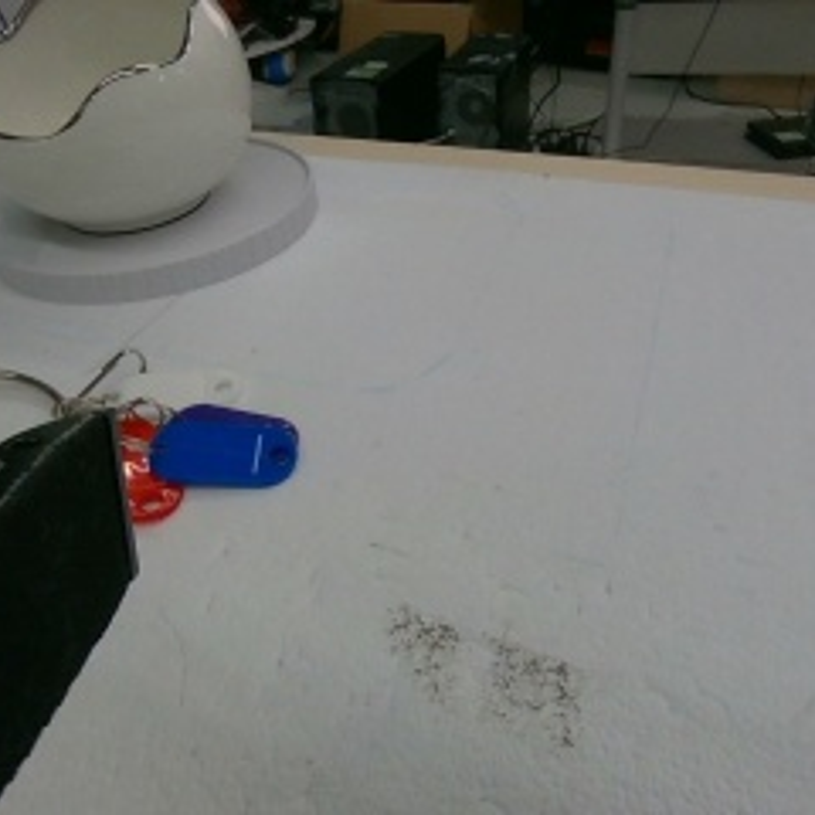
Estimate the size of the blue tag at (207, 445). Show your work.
Physical size: about 4.5 cm
Opposite edges: (154, 442), (297, 450)
Size in pixels = sqrt((297 - 154)^2 + (450 - 442)^2) = 143 px
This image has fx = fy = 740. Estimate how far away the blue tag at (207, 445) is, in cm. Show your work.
Depth = focal length * physical size / size in pixels = 740 * 4.5 / 143 = 23.3 cm
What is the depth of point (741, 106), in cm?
219.9
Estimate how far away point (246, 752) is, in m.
0.169
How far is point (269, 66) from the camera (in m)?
2.805
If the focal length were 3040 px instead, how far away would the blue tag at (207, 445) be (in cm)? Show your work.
Depth = focal length * physical size / size in pixels = 3040 * 4.5 / 143 = 95.7 cm
